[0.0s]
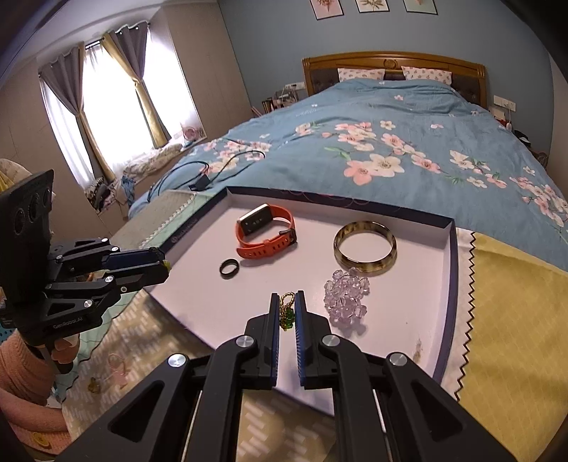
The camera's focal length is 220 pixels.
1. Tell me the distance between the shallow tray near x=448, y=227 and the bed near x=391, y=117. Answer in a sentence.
As the crow flies, the shallow tray near x=448, y=227 to the bed near x=391, y=117 is 792 mm.
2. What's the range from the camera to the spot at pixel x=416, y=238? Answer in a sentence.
From where the picture was taken, the spot at pixel x=416, y=238 is about 193 mm away.
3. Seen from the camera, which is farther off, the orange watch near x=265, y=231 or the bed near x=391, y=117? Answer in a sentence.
Of the two, the orange watch near x=265, y=231 and the bed near x=391, y=117, the farther is the bed.
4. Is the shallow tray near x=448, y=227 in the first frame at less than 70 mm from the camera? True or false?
false
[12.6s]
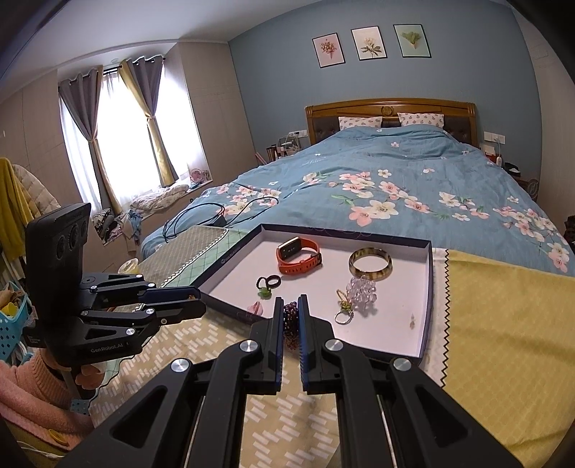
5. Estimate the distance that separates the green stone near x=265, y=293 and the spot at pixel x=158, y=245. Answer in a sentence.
Going straight from the green stone near x=265, y=293 to the spot at pixel x=158, y=245 covers 827 mm.
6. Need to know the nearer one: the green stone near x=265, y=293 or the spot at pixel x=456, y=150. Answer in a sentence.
In the comparison between the green stone near x=265, y=293 and the spot at pixel x=456, y=150, the closer to the camera is the green stone near x=265, y=293.
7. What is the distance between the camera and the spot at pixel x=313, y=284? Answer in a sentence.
The camera depth at the spot at pixel x=313, y=284 is 295 mm.
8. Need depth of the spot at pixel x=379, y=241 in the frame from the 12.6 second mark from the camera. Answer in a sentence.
The z-distance from the camera to the spot at pixel x=379, y=241 in the frame from the 12.6 second mark is 311 mm.
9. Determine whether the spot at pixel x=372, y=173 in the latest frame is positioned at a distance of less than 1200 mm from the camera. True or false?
true
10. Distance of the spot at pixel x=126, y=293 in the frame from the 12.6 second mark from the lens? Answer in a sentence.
The z-distance from the camera to the spot at pixel x=126, y=293 in the frame from the 12.6 second mark is 169 mm.
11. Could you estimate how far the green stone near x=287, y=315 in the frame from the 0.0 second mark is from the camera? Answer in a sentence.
The z-distance from the camera to the green stone near x=287, y=315 in the frame from the 0.0 second mark is 123 mm.
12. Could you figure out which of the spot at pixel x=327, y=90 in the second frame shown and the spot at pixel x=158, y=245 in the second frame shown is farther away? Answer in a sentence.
Between the spot at pixel x=158, y=245 in the second frame shown and the spot at pixel x=327, y=90 in the second frame shown, the one that lies farther from the camera is the spot at pixel x=327, y=90 in the second frame shown.
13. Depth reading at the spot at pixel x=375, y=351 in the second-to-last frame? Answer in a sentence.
The distance between the camera and the spot at pixel x=375, y=351 in the second-to-last frame comes out to 135 mm.
